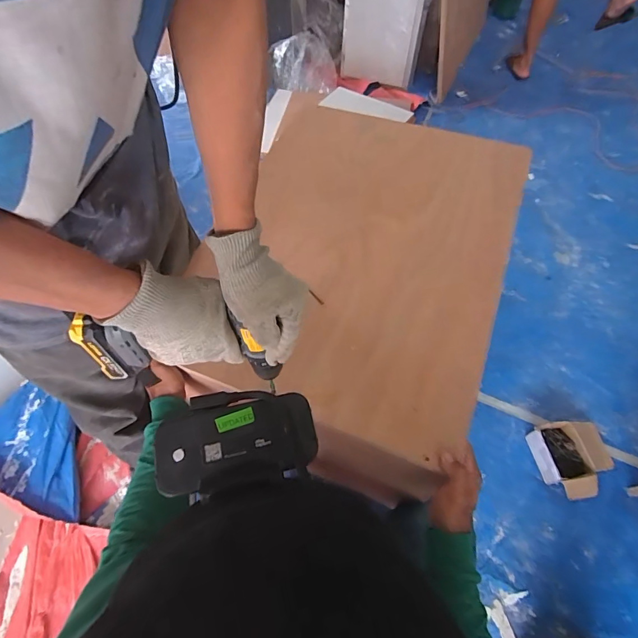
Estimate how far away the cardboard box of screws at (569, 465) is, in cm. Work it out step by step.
Edges: (534, 460), (613, 460)
Actual size ≈ 19.8 cm
Size in the image = 613 - 534 = 79 px
Focal length ≈ 390 px
Depth = focal length × actual size / size in the image = 390 × 19.8 / 79 = 97.7 cm
